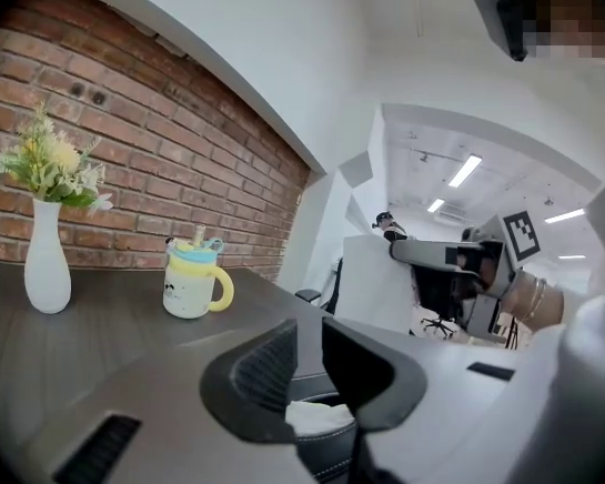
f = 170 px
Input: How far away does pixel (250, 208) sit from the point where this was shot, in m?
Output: About 0.765 m.
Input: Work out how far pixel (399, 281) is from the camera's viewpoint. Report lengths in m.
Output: About 0.177 m.
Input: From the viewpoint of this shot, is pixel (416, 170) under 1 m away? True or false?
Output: False.
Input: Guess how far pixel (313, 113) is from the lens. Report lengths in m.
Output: About 0.714 m.
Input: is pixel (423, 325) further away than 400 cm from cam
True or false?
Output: False.
